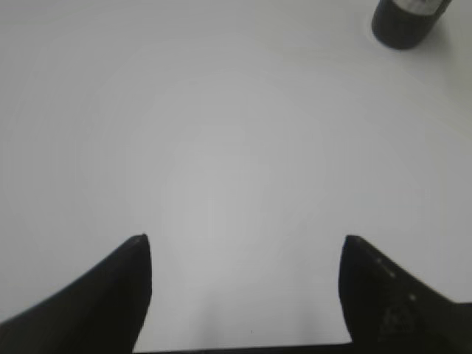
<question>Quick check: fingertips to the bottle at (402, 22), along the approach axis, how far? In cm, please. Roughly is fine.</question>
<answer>Around 30cm forward.</answer>
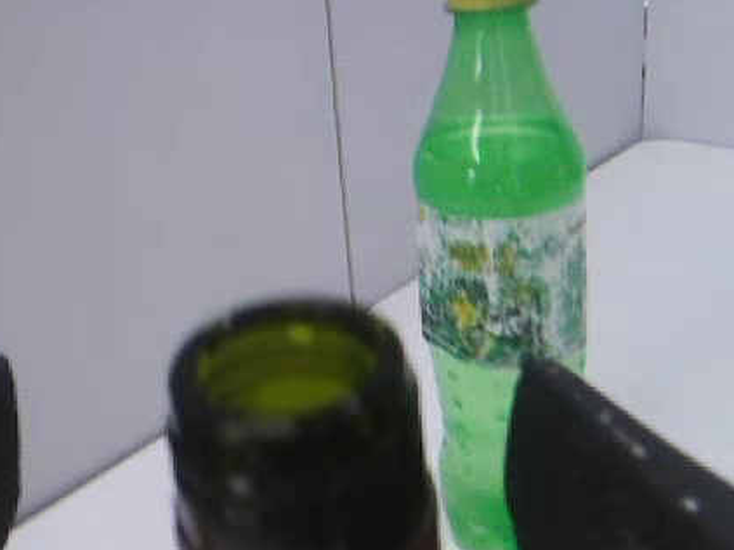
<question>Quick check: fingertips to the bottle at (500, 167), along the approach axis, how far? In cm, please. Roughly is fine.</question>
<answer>Around 19cm forward.</answer>
